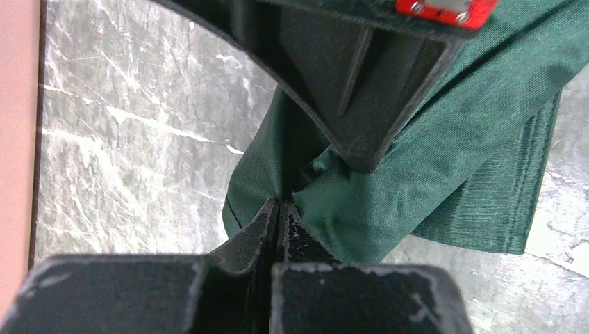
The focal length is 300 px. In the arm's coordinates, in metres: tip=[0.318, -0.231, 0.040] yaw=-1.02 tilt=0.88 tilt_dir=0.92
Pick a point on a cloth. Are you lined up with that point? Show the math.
Cloth: pixel (451, 189)
Where the gripper would land if lowered straight down: (302, 195)
Offset right in the image ≈ 0.076 m
Offset up in the image ≈ 0.009 m
Image right, in the arm's axes = (cos(yaw), sin(yaw)) = (cos(-1.02), sin(-1.02)) = (0.523, -0.852)
Image up, in the arm's axes = (-sin(yaw), cos(yaw)) = (0.852, 0.523)
Move = offset right × image right + offset up × image up = 0.076 × (0.523, -0.852) + 0.009 × (0.852, 0.523) = (0.047, -0.060) m
New position = tip + move = (0.318, -0.231) + (0.047, -0.060) = (0.365, -0.291) m
Length of the move = √(0.047² + (-0.060)²) = 0.076 m
Lined up (within 0.02 m)? 0.076 ≥ 0.02, so no
